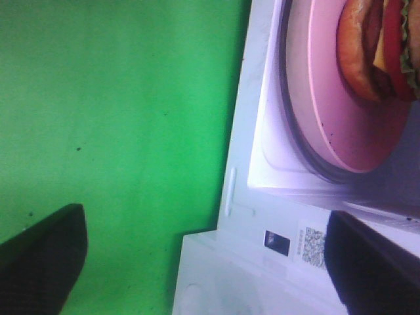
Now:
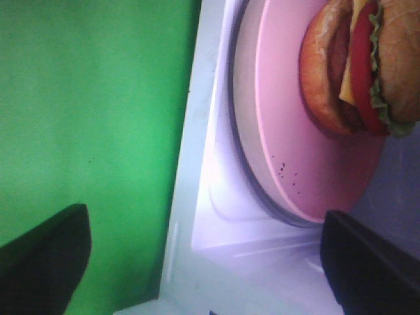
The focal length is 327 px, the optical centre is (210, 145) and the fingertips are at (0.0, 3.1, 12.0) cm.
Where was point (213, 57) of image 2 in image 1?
[266, 28]
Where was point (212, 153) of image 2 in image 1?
[264, 111]
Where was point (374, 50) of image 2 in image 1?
[404, 22]
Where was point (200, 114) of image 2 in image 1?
[254, 77]
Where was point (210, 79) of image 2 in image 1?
[264, 47]
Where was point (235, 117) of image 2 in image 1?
[286, 78]
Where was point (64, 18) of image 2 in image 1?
out of view
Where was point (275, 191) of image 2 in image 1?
[321, 143]
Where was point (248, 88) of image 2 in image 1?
[301, 50]
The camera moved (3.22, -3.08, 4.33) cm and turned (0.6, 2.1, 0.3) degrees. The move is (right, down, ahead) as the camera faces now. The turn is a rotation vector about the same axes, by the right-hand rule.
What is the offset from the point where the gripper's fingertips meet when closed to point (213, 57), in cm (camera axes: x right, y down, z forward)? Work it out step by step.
In image 1: (266, 28)
Lens distortion: small
Corrected for the turn = (266, 28) rotated by (-0.6, -2.1, -0.3) degrees = (253, 32)
Shift in x = 253 − 213 = 40 px
Pixels from centre = 253 − 210 = 43 px
Depth = (focal length × move right − pixels from centre × move ahead) / shift = (327 × 3.22 − 43 × 4.33) / 40 = (1052.94 − 186.19) / 40 = 866.75 / 40 = 21.7 cm
Right of the camera = (x − centre x) × depth / focal length = (213 − 210) × 21.7 / 327 = 0.2 cm
Down from the camera = (y − centre y) × depth / focal length = (57 − 145) × 21.7 / 327 = -5.8 cm
Offset = (right, down, depth) − fingertips = (0.2, -5.8, 21.7) − (0.0, 3.1, 12.0) = (0.2, -8.9, 9.7) cm
Would the fingertips close on that exact spot? no
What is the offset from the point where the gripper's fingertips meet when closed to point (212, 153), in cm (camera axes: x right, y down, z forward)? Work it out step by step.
In image 1: (264, 111)
Lens distortion: small
Corrected for the turn = (264, 111) rotated by (-0.6, -2.1, -0.3) degrees = (252, 114)
Shift in x = 252 − 212 = 40 px
Pixels from centre = 252 − 210 = 42 px
Depth = (focal length × move right − pixels from centre × move ahead) / shift = (327 × 3.22 − 42 × 4.33) / 40 = (1052.94 − 181.86) / 40 = 871.08 / 40 = 21.8 cm
Right of the camera = (x − centre x) × depth / focal length = (212 − 210) × 21.8 / 327 = 0.1 cm
Down from the camera = (y − centre y) × depth / focal length = (153 − 145) × 21.8 / 327 = 0.5 cm
Offset = (right, down, depth) − fingertips = (0.1, 0.5, 21.8) − (0.0, 3.1, 12.0) = (0.1, -2.6, 9.8) cm
Would the fingertips close on that exact spot? no
